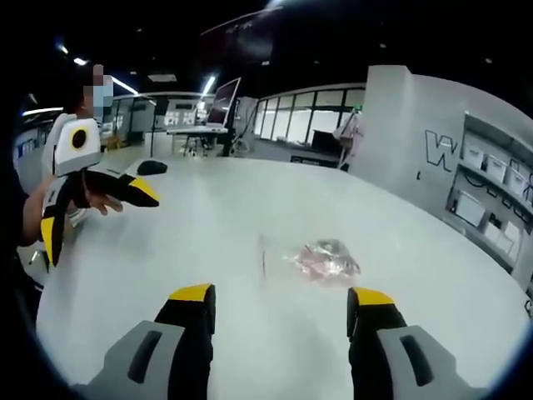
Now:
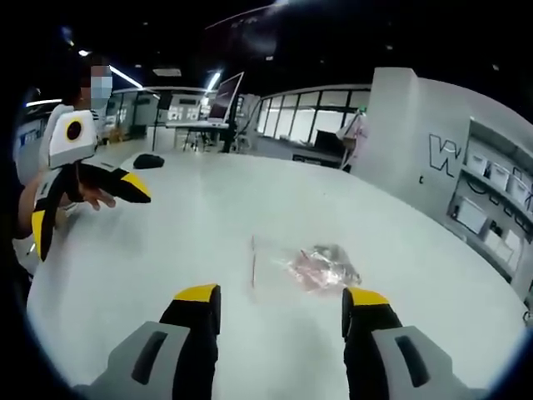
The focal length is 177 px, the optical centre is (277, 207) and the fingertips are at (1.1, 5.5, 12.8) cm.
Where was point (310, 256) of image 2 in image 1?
[313, 250]
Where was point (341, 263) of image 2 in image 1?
[341, 256]
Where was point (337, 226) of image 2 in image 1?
[337, 224]
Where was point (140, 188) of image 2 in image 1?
[148, 193]
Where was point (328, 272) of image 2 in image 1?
[330, 264]
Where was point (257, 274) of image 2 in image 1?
[267, 268]
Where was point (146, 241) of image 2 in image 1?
[153, 244]
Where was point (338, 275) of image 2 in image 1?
[339, 266]
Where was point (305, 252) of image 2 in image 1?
[308, 247]
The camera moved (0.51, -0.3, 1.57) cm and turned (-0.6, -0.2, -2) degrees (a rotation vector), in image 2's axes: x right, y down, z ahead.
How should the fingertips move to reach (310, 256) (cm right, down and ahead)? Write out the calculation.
In image 1: (313, 250)
Lens distortion: small
Corrected for the turn = (313, 250) rotated by (0.6, 0.2, 2) degrees = (312, 249)
Parallax in y = 249 - 256 = -7 px, too small to triangulate
Estimated depth: about 20.6 cm
Right of the camera: about 4.0 cm
Down from the camera: about 5.9 cm
From the fingertips = (right, down, depth) - fingertips = (4.0, 5.9, 20.6) - (1.1, 5.5, 12.8) = (2.9, 0.4, 7.8) cm
Would the fingertips close on that exact spot? no
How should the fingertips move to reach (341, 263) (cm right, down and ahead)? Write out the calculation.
In image 1: (341, 256)
Lens distortion: small
Corrected for the turn = (341, 256) rotated by (0.6, 0.2, 2) degrees = (340, 256)
Parallax in y = 256 - 263 = -7 px, too small to triangulate
Estimated depth: about 19.0 cm
Right of the camera: about 7.5 cm
Down from the camera: about 6.6 cm
From the fingertips = (right, down, depth) - fingertips = (7.5, 6.6, 19.0) - (1.1, 5.5, 12.8) = (6.4, 1.1, 6.2) cm
Would the fingertips close on that exact spot? no
